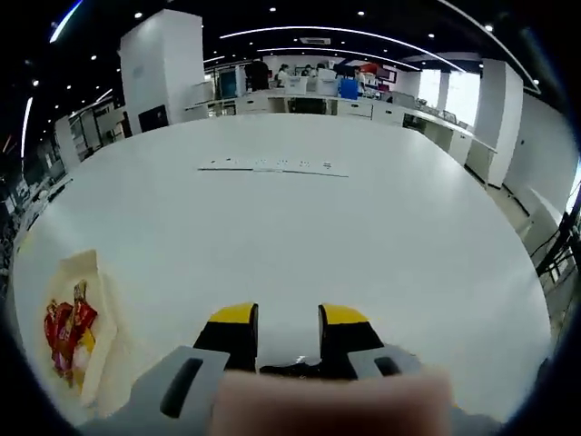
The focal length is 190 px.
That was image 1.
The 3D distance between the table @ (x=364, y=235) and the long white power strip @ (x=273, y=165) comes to 8.5 in.
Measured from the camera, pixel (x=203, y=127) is 26.8 in away.
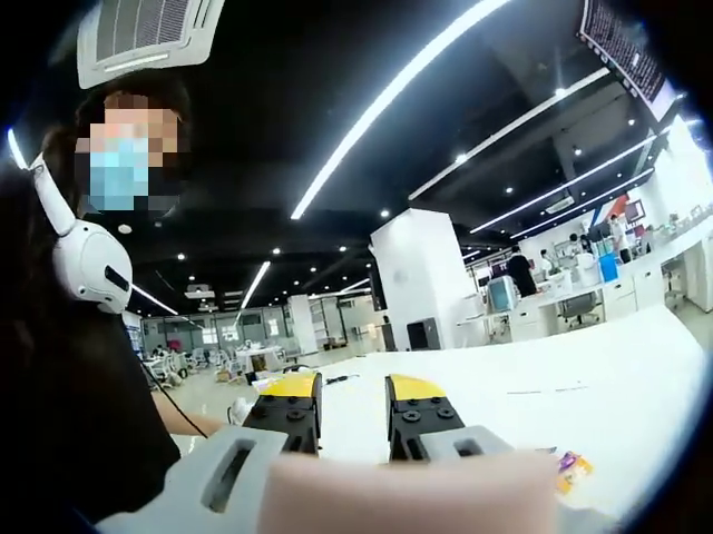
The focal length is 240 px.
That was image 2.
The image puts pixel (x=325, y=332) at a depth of 215.6 in.
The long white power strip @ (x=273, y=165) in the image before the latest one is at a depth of 13.7 in.
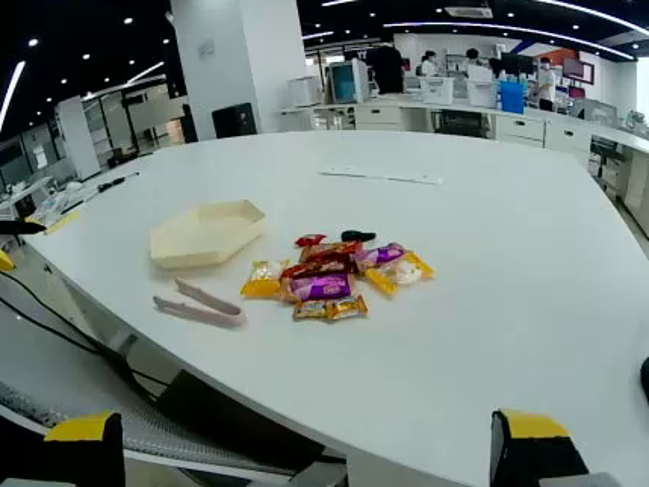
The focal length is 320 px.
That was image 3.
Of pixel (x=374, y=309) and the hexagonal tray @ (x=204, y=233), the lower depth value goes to pixel (x=374, y=309).
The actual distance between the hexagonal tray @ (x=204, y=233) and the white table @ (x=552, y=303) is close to 21.5 in.
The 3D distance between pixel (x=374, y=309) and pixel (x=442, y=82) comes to 95.6 in.
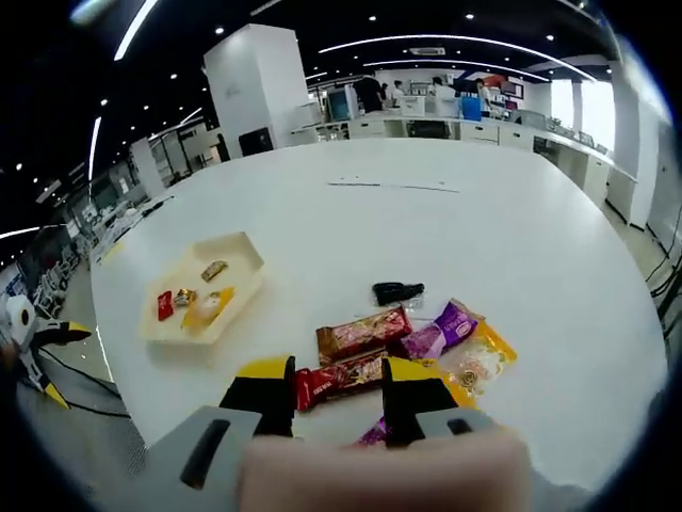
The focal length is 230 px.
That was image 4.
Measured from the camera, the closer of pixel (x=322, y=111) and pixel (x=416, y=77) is pixel (x=322, y=111).
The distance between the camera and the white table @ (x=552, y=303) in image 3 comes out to 11.7 in.
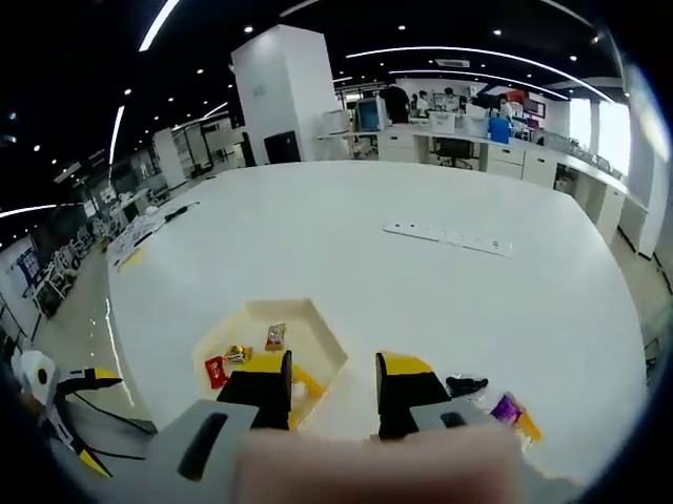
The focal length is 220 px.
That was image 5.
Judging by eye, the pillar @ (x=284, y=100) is 91.3 in from the camera.
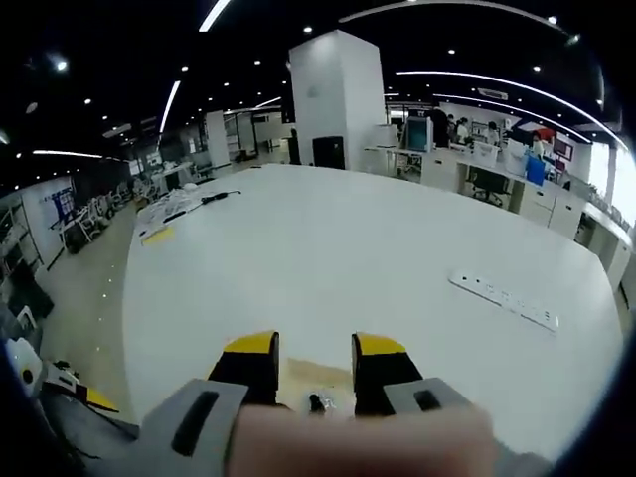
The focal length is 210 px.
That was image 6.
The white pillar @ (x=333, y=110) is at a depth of 96.7 in.
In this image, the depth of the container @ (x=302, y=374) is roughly 8.7 in.
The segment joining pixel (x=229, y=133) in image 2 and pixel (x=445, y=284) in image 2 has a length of 132.1 in.
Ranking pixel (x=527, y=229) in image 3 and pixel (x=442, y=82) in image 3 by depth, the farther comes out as pixel (x=442, y=82) in image 3.
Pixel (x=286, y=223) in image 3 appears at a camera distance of 21.8 in.
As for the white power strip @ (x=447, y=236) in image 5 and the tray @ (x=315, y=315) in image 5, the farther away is the white power strip.
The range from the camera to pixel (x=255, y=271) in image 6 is 17.2 in.
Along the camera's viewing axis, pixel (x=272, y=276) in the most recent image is 16.4 in out.
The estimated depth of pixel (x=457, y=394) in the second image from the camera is 28.3 in.
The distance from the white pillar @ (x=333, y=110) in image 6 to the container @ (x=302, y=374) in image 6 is 117.0 in.
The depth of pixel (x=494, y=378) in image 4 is 4.8 in.
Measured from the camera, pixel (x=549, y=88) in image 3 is 160.1 in away.
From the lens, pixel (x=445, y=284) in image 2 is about 131.3 in away.
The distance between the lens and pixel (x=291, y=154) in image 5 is 102.5 in.
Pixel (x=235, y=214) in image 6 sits 29.5 in from the camera.
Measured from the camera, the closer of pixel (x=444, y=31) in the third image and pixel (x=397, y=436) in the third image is pixel (x=397, y=436) in the third image.
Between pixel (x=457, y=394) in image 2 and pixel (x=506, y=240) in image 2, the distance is 245.8 in.
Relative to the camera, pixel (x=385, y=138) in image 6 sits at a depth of 88.6 in.
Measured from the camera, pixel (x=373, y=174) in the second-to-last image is 32.8 in away.
